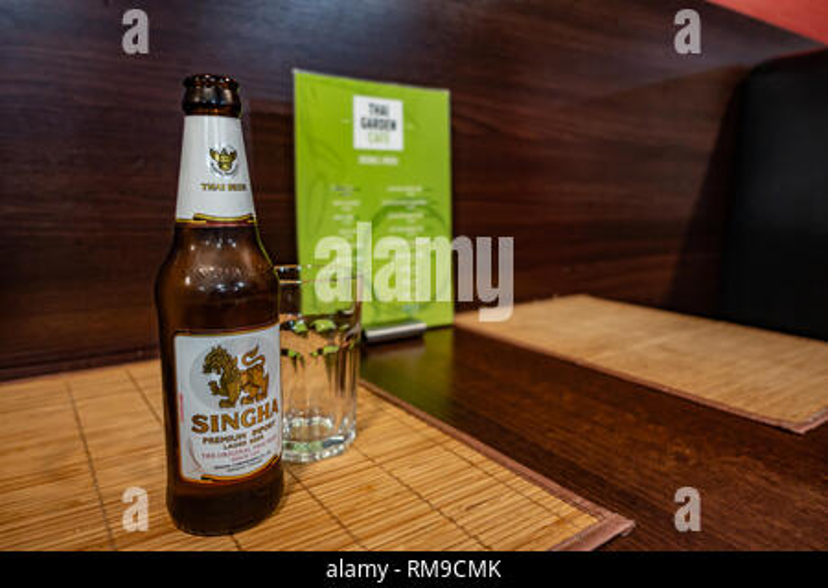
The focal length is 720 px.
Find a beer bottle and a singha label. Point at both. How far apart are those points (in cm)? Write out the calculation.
Beer bottle: at (218, 327), depth ≈ 33.9 cm
Singha label: at (229, 403), depth ≈ 33.2 cm
Gap in the image plane ≈ 3.5 cm
Depth gap = 33.9 - 33.2 = 0.7 cm
Total distance = √(gap in the image plane² + depth gap²) = √(3.5² + 0.7²) = 3.6 cm
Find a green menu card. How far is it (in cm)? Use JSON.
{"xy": [378, 192], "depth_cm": 68.4}
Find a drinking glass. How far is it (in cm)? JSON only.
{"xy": [319, 359], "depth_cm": 44.3}
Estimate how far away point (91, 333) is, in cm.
57.9
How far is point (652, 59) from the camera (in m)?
0.979
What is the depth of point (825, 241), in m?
0.954
